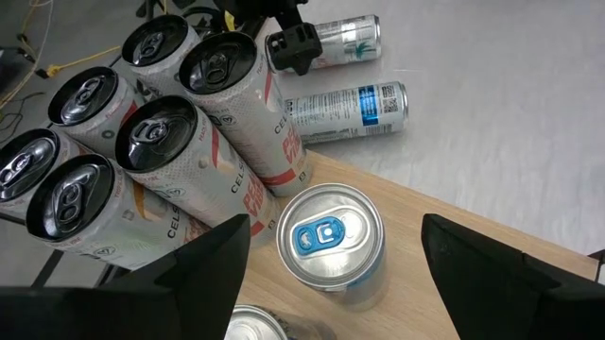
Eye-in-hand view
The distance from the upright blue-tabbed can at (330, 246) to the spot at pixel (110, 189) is 12.4cm.
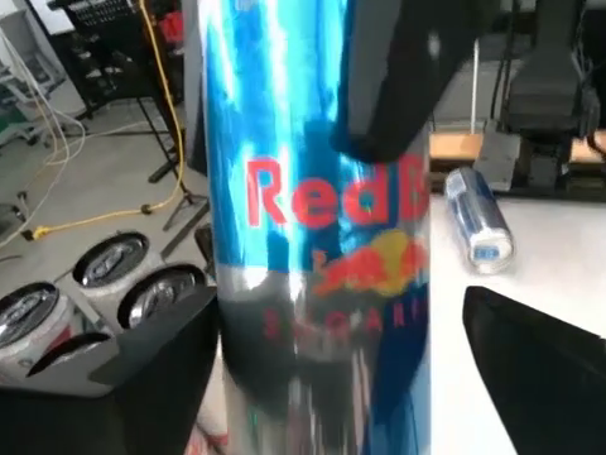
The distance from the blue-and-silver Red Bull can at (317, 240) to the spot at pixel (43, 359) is 20.1cm.
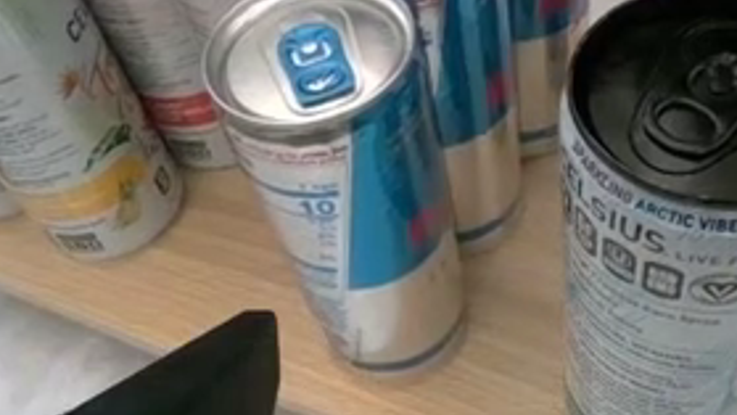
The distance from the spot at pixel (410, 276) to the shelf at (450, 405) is 6.5cm.
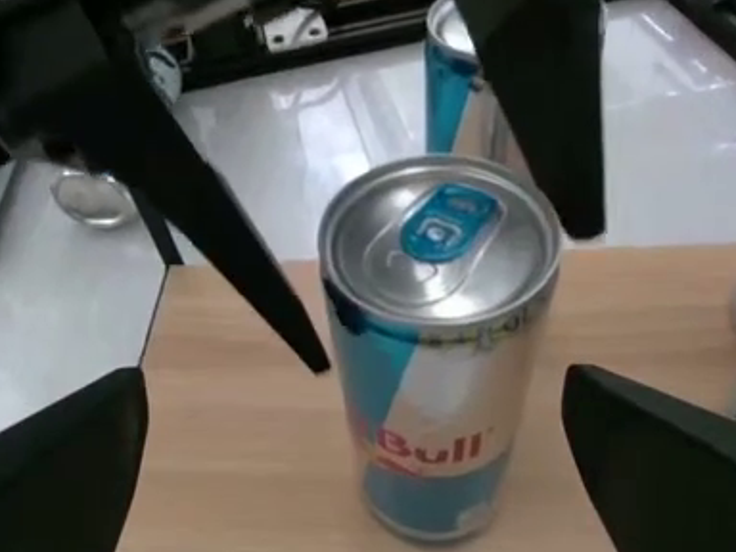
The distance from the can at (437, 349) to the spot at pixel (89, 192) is 32.3cm.
